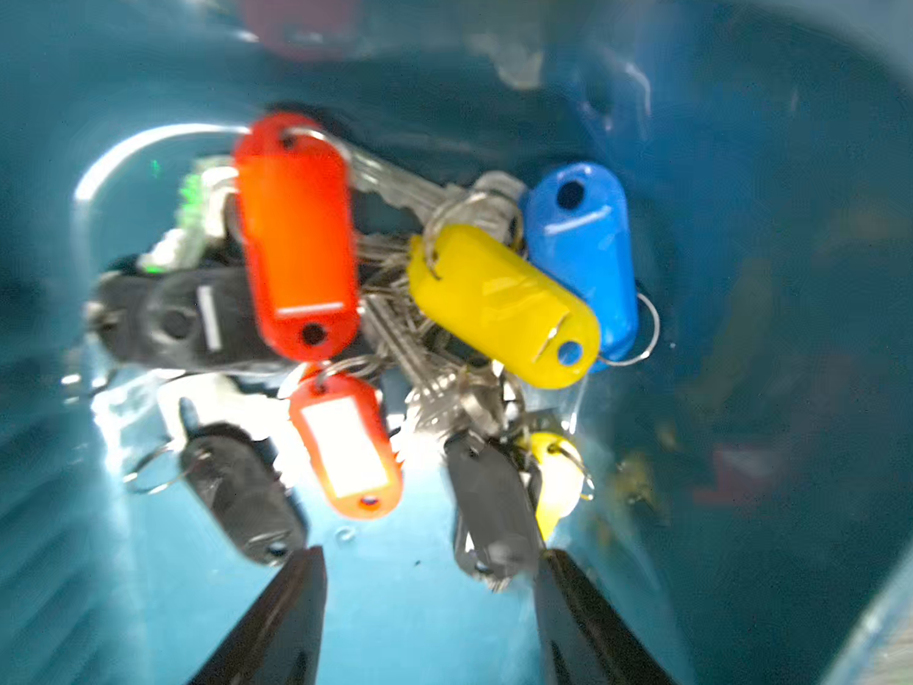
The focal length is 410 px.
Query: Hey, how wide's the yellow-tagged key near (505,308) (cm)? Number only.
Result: 2.2
